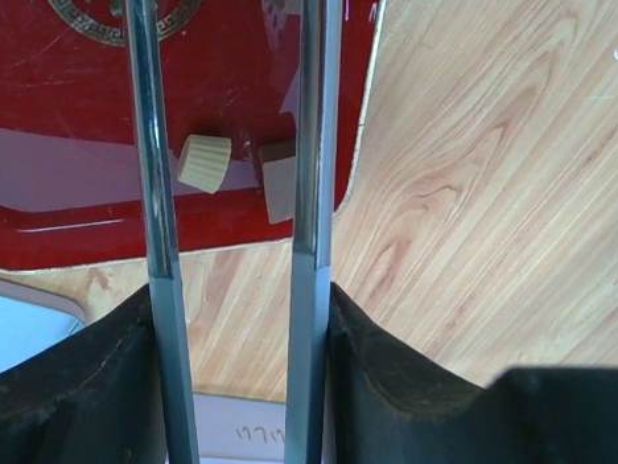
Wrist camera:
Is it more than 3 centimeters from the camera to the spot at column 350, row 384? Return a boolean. True
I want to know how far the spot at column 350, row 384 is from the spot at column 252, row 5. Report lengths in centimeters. Best guess: 16 centimeters.
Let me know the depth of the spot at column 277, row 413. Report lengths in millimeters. I'd say 406 millimeters.
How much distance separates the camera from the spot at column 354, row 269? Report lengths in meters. Estimated at 0.33 meters.
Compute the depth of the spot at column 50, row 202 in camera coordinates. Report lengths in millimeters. Its depth is about 234 millimeters.
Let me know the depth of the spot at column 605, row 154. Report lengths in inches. Estimated at 12 inches.
